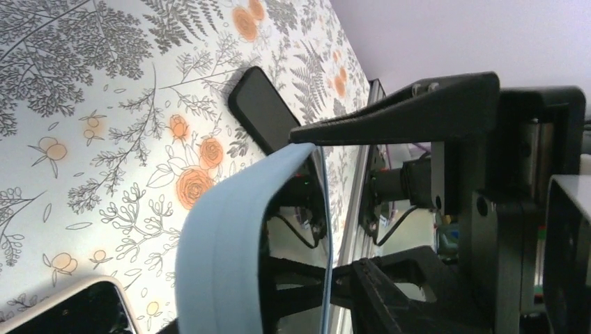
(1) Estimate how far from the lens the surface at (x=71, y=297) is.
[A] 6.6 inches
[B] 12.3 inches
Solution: [A] 6.6 inches
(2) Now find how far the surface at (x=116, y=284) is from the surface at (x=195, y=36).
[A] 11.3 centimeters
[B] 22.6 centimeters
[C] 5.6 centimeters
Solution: [B] 22.6 centimeters
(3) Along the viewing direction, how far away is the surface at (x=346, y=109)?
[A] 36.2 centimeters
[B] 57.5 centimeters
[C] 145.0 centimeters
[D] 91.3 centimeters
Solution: [B] 57.5 centimeters
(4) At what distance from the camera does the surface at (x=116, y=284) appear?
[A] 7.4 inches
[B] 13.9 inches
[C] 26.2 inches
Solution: [A] 7.4 inches
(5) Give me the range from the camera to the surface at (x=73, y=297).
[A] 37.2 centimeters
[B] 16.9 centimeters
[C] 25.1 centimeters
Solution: [B] 16.9 centimeters
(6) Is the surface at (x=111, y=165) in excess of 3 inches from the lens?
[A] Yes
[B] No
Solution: [A] Yes
